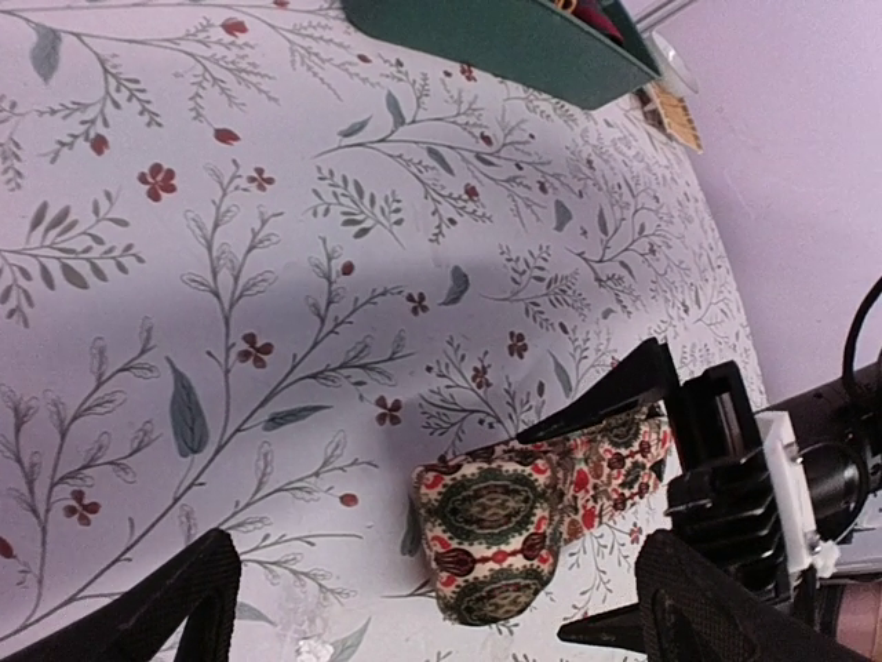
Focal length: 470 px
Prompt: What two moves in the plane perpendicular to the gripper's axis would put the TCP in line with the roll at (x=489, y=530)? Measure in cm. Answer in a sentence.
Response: Move the gripper 1.8 cm to the right and 4.6 cm down.

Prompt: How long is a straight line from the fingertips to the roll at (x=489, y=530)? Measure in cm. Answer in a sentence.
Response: The roll at (x=489, y=530) is 6.8 cm away.

